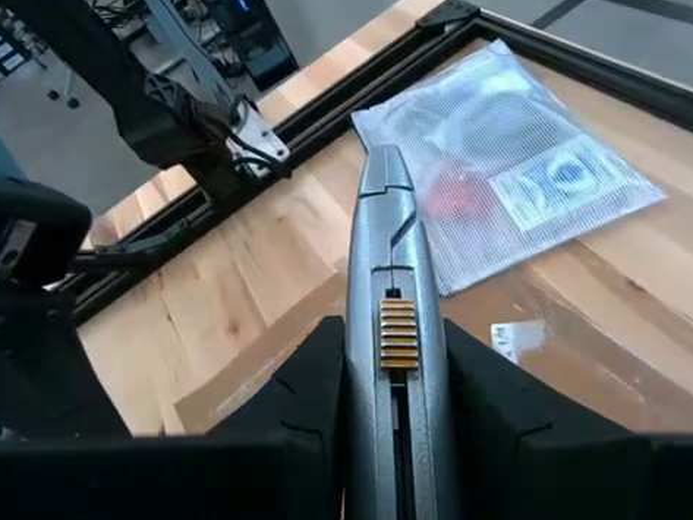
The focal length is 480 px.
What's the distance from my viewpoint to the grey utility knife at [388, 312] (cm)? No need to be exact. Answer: about 8 centimetres
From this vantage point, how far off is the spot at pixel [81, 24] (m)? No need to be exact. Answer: about 0.40 metres
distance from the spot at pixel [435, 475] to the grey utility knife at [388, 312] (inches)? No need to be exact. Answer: about 1 inch
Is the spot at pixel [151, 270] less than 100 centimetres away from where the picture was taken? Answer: yep
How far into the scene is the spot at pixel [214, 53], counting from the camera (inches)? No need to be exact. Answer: about 102 inches
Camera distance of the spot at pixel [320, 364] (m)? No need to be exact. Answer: about 0.08 metres
